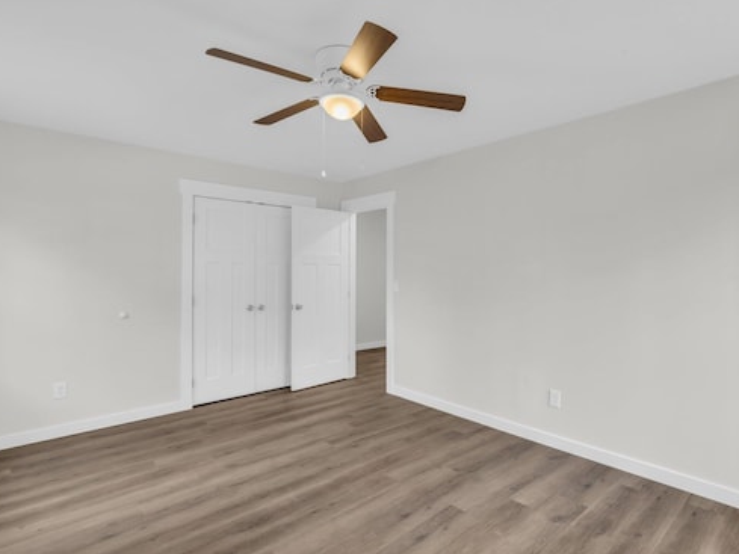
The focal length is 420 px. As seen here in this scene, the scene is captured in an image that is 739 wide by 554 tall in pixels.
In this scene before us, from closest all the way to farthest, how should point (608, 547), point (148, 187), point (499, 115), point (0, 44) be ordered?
point (608, 547) < point (0, 44) < point (499, 115) < point (148, 187)

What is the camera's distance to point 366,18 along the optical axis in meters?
1.89

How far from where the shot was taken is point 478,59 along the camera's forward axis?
2.20 m

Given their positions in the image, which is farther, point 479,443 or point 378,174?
point 378,174

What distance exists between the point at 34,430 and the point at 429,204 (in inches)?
149

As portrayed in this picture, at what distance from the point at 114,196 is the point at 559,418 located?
4.14 metres

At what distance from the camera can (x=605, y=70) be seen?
2.22 meters

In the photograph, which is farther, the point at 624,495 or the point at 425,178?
the point at 425,178

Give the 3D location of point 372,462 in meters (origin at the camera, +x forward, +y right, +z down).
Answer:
(2.97, 0.04, 1.31)

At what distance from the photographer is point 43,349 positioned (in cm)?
360

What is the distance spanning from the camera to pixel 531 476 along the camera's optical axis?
8.80 feet

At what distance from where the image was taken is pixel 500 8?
177 cm

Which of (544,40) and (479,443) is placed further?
(479,443)

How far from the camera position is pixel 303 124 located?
129 inches

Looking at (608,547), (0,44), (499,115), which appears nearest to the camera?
(608,547)

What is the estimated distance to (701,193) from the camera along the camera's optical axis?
232 cm

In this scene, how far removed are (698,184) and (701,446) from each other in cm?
158

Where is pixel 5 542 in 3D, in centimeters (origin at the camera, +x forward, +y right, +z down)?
(228, -178, 131)

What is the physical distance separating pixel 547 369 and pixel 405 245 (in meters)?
1.95

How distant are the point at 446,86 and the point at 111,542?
304 centimetres

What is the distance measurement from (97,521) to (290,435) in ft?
4.45

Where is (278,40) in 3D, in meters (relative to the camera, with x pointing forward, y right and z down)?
(2.12, -0.43, -1.17)

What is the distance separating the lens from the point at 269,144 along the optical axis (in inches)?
150
